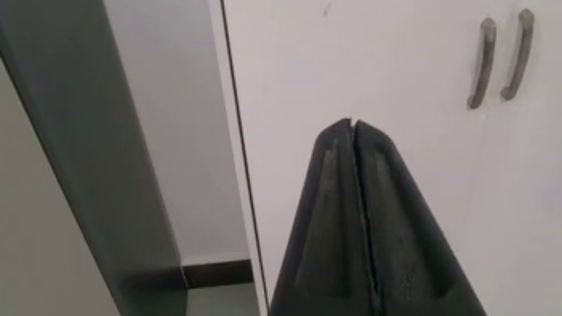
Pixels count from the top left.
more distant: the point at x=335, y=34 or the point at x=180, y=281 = The point at x=180, y=281.
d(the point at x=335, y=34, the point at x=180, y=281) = 723 millimetres.
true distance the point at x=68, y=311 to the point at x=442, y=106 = 542 millimetres.
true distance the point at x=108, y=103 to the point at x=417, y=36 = 432 millimetres.
